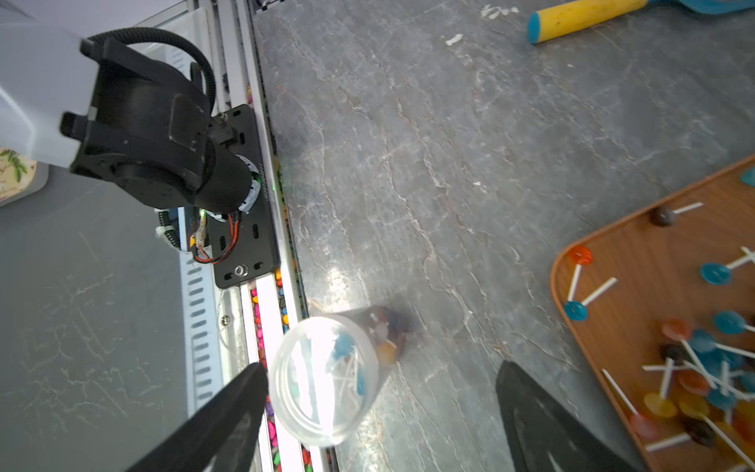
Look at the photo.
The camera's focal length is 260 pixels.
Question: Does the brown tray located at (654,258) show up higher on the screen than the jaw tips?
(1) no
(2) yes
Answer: (2)

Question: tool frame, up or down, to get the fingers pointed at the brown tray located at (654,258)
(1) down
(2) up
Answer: (1)

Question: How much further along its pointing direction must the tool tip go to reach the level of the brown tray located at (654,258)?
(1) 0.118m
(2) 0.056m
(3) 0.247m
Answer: (1)

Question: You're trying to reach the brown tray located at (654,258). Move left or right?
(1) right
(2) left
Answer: (1)

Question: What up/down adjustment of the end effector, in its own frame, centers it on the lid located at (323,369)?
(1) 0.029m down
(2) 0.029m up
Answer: (1)

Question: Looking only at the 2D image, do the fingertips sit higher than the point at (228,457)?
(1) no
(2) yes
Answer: (2)

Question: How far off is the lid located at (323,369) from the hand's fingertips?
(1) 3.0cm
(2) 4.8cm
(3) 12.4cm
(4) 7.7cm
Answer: (2)

